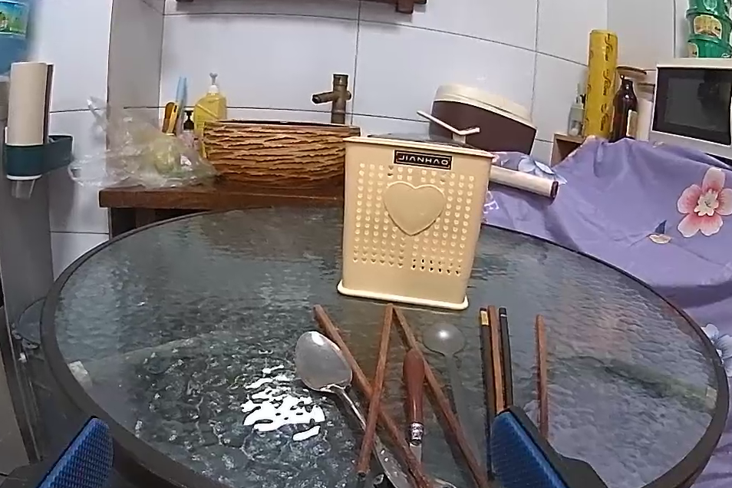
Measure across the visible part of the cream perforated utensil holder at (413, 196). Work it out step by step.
Physical size ≈ 13.1 cm
Edge pixels: (344, 214), (478, 230)
Apparent size = √((478 - 344)² + (230 - 214)²) = 135 px
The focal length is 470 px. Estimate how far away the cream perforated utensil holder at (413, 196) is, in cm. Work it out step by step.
Distance = focal length · physical size / apparent size = 470 · 13.1 / 135 = 45.6 cm
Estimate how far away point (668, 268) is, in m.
0.699
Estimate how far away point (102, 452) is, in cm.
10.0
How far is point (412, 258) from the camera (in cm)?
45.0
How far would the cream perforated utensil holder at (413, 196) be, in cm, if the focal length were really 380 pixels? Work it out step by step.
Distance = focal length · physical size / apparent size = 380 · 13.1 / 135 = 36.9 cm
